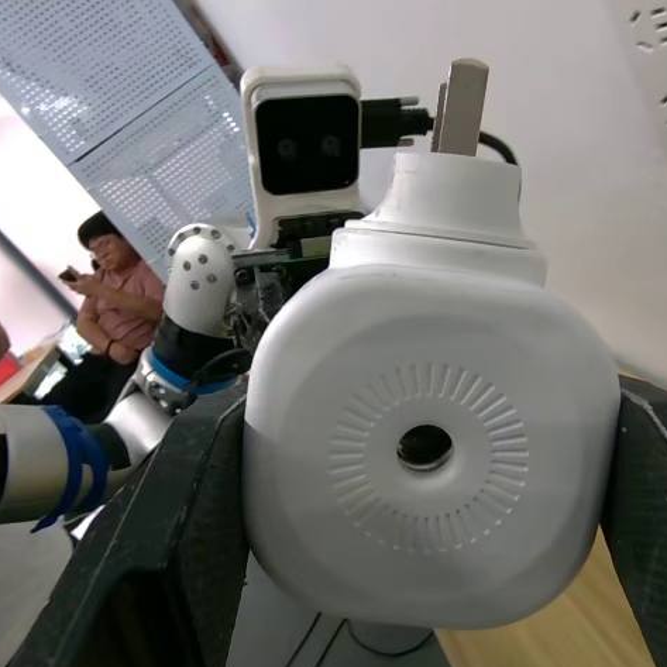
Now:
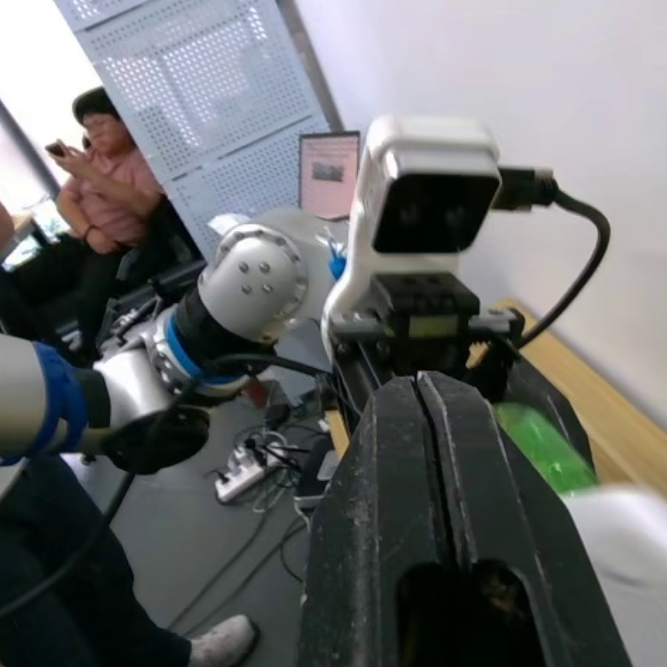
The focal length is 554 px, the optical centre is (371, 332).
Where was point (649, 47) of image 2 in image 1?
[560, 37]
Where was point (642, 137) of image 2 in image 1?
[580, 120]
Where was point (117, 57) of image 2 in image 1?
[108, 179]
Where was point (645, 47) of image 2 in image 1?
[557, 38]
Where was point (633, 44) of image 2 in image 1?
[547, 39]
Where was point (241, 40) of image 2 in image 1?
[218, 139]
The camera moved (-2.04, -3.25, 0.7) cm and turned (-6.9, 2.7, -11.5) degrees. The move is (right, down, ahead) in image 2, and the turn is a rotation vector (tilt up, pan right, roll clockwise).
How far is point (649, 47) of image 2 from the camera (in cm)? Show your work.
Same point in image 1: (560, 37)
Lens distortion: small
Corrected for the turn = (560, 37) rotated by (6.9, -2.7, 11.5) degrees = (608, -3)
Shift in y = -3 - 47 = -50 px
Pixels from centre = -3 - 332 = -335 px
Depth = (focal length * move down - pixels from centre * move ahead) / shift = (554 * (-3.25) - (-335) * 0.7) / (-50) = (-1800.5 - (-234.5)) / (-50) = -1566 / (-50) = 31.3 cm
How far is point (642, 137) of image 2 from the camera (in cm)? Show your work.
Same point in image 1: (580, 120)
Lens distortion: small
Corrected for the turn = (580, 120) rotated by (6.9, -2.7, 11.5) degrees = (606, 91)
Shift in y = 91 - 137 = -46 px
Pixels from centre = 91 - 332 = -241 px
Depth = (focal length * move down - pixels from centre * move ahead) / shift = (554 * (-3.25) - (-241) * 0.7) / (-46) = (-1800.5 - (-168.7)) / (-46) = -1631.8 / (-46) = 35.5 cm
